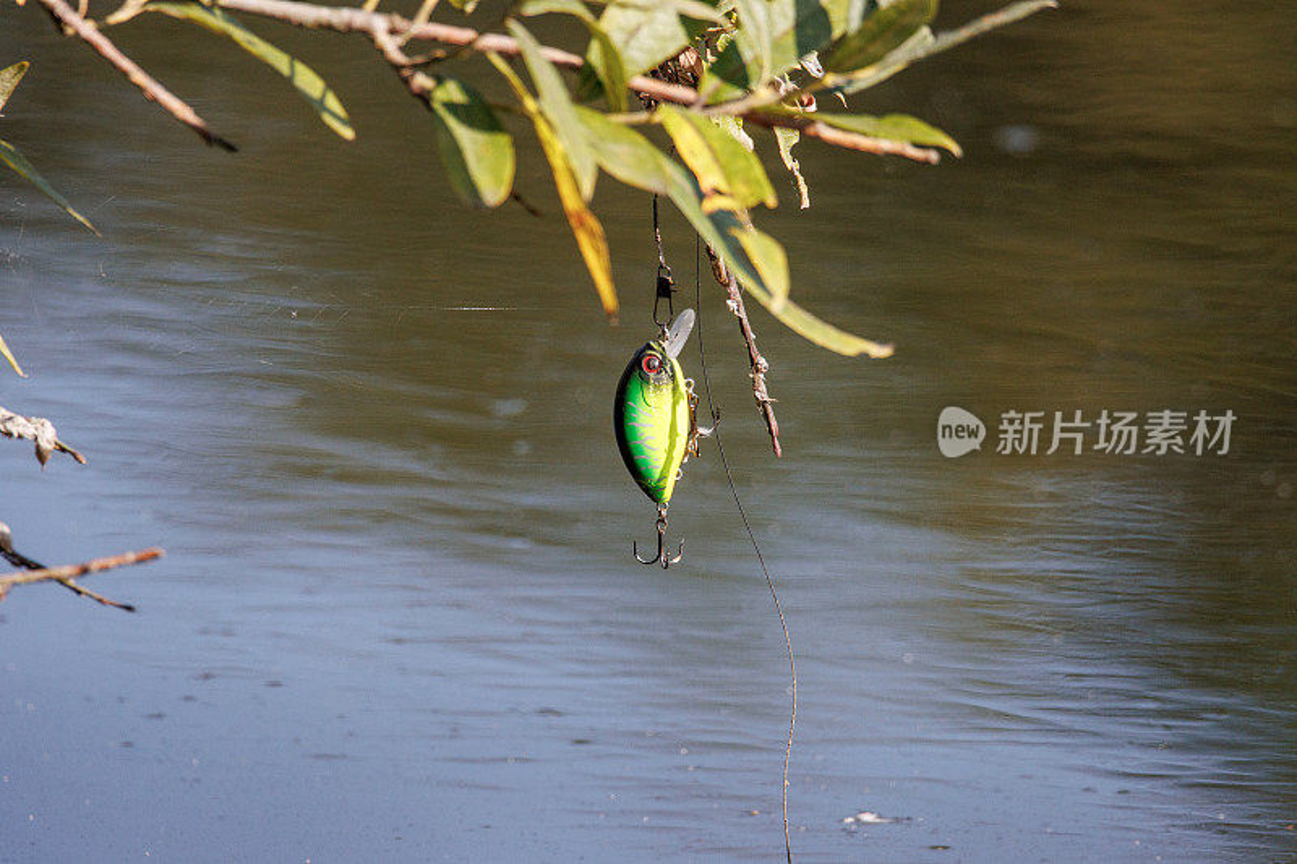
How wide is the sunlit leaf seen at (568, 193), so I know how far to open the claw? about 1.4 cm
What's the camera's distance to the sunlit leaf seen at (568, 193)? about 61.0 cm
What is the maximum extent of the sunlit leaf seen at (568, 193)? about 8.2 cm
